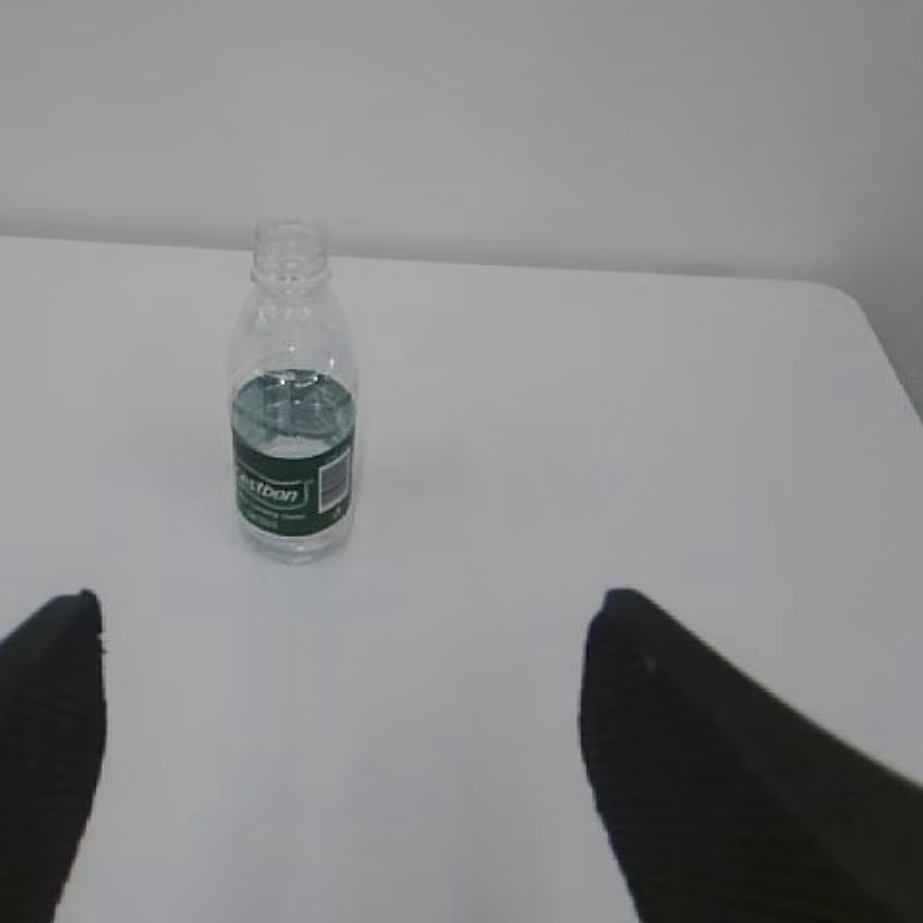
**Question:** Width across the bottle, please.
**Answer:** I'd say 5.6 cm.

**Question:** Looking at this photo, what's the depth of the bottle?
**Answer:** About 39.7 cm from the camera.

